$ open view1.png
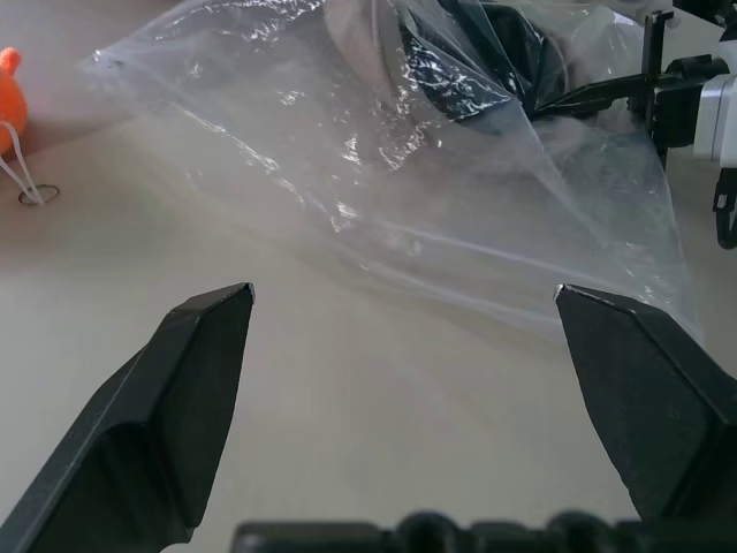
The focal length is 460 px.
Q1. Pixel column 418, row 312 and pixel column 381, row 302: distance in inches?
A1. about 0.7 inches

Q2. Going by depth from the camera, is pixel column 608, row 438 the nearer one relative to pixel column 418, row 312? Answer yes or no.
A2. yes

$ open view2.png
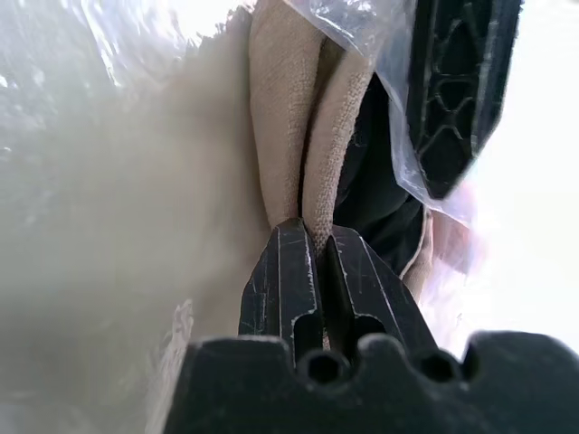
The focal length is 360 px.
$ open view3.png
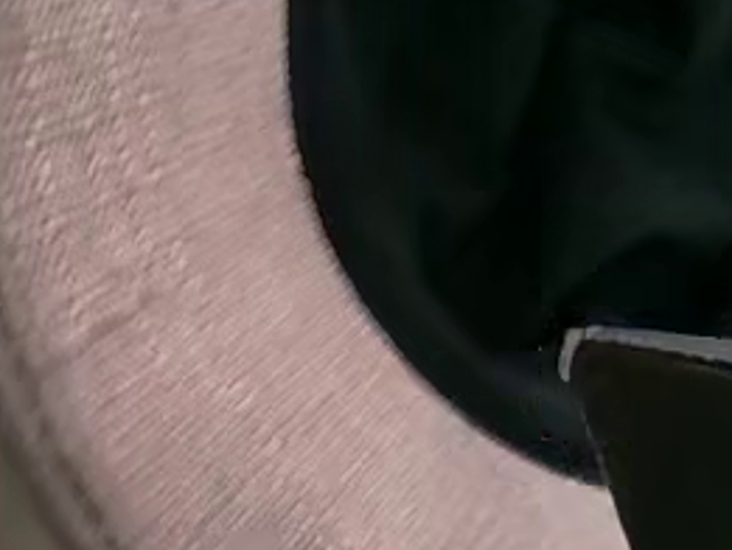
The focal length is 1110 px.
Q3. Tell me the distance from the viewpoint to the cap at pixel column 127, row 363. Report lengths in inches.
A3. about 4.2 inches

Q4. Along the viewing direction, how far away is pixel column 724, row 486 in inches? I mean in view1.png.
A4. about 2.4 inches

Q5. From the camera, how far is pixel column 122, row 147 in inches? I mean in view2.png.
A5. about 3.9 inches

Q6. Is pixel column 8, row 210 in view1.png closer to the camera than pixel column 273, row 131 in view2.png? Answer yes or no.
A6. no

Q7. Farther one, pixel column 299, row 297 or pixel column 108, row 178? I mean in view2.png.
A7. pixel column 108, row 178

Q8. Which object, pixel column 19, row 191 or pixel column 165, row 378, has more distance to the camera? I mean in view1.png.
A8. pixel column 19, row 191

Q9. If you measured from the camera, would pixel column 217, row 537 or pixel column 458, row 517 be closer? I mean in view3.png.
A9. pixel column 217, row 537

